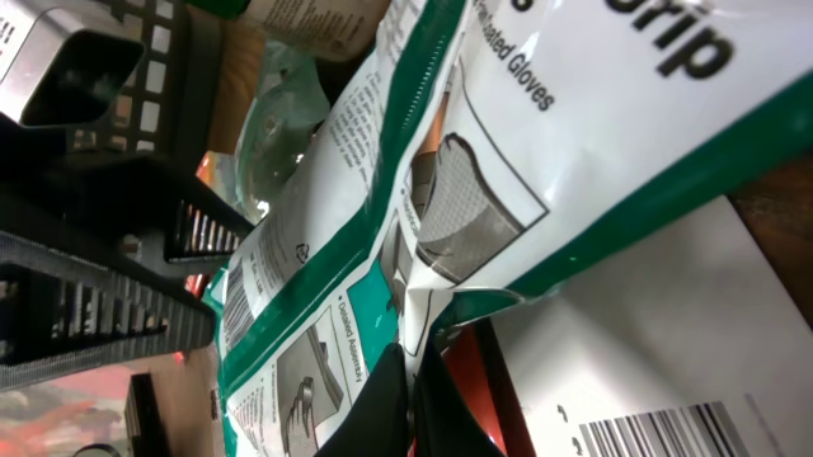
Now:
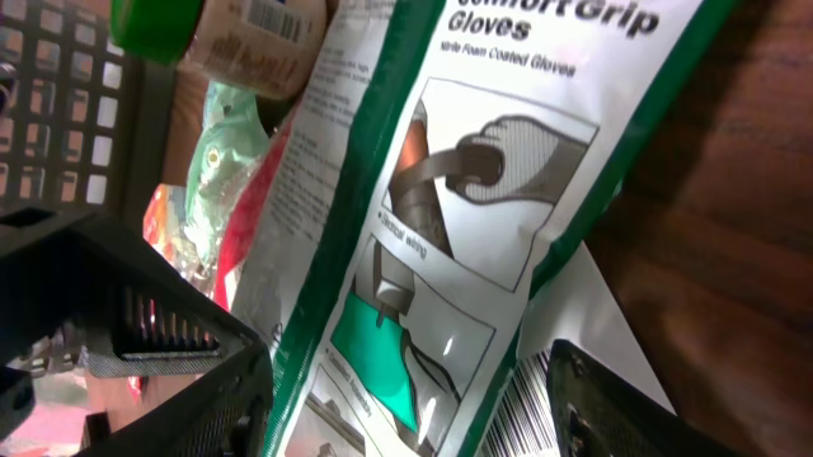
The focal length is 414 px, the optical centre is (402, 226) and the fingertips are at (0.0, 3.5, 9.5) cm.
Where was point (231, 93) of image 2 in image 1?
[289, 54]
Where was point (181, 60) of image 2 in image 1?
[241, 13]
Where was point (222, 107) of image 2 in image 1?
[279, 70]
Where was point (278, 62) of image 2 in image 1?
[343, 19]
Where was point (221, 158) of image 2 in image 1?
[278, 124]
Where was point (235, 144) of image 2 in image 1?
[293, 110]
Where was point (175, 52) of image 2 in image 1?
[236, 5]
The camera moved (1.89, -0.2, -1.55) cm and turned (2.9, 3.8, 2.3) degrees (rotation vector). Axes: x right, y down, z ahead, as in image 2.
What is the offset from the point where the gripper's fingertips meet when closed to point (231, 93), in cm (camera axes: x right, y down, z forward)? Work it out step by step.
Match in image 1: (289, 54)
Lens distortion: small
Corrected for the turn = (289, 54) rotated by (-2.9, -3.8, -2.3) degrees = (255, 80)
Parallax in x = 255 - 231 = 24 px
Pixels from centre = 255 - 402 = -147 px
Depth = (focal length · move right - pixels from centre · move ahead) / parallax = (414 · 1.89 - (-147) · (-1.55)) / 24 = (782.46 - 227.85) / 24 = 554.61 / 24 = 23.1 cm
Right of the camera = (x - centre x) · depth / focal length = (231 - 402) · 23.1 / 414 = -9.5 cm
Down from the camera = (y - centre y) · depth / focal length = (93 - 226) · 23.1 / 414 = -7.4 cm
From the fingertips = (right, down, depth) - fingertips = (-9.5, -7.4, 23.1) - (0.0, 3.5, 9.5) = (-9.5, -10.9, 13.6) cm
Between the fingers? no
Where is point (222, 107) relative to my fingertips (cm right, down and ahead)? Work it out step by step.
Match in image 1: (279, 70)
Lens distortion: small
Corrected for the turn = (279, 70) rotated by (-2.9, -3.8, -2.3) degrees = (245, 96)
Parallax in x = 245 - 222 = 23 px
Pixels from centre = 245 - 402 = -157 px
Depth = (focal length · move right - pixels from centre · move ahead) / parallax = (414 · 1.89 - (-157) · (-1.55)) / 23 = (782.46 - 243.35) / 23 = 539.11 / 23 = 23.4 cm
Right of the camera = (x - centre x) · depth / focal length = (222 - 402) · 23.4 / 414 = -10.2 cm
Down from the camera = (y - centre y) · depth / focal length = (107 - 226) · 23.4 / 414 = -6.7 cm
From the fingertips = (right, down, depth) - fingertips = (-10.2, -6.7, 23.4) - (0.0, 3.5, 9.5) = (-10.2, -10.2, 13.9) cm
Between the fingers? no
